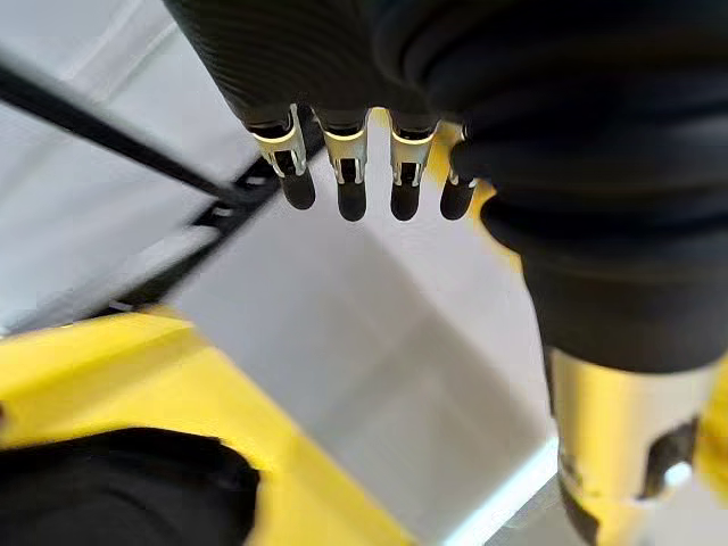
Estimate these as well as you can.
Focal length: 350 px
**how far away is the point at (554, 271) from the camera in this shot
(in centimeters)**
Approximately 6.1 centimetres

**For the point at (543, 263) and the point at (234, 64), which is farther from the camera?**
The point at (234, 64)

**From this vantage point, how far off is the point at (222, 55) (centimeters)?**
Approximately 8.0 centimetres

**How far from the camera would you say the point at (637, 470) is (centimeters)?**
Approximately 7.0 centimetres

